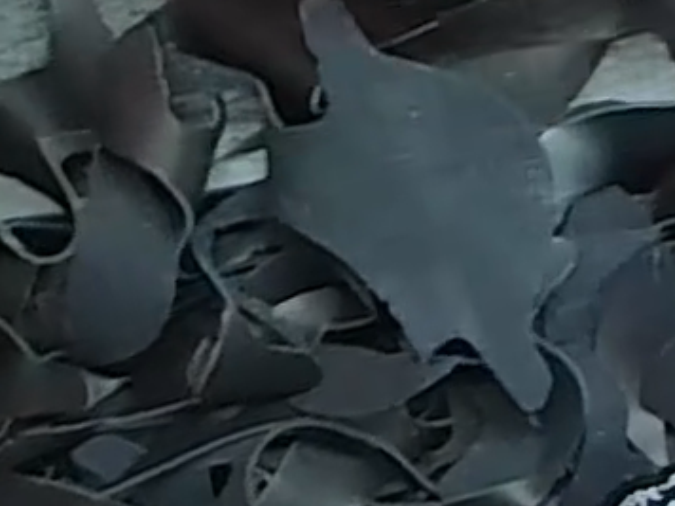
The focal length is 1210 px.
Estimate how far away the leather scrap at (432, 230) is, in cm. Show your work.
Opposite edges: (309, 0), (539, 409)
Actual size ~ 16.3 cm
Size in the image = sqrt((539 - 309)**2 + (409 - 0)**2) = 469 px
Distance = focal length * actual size / size in the image = 1210 * 16.3 / 469 = 42.1 cm
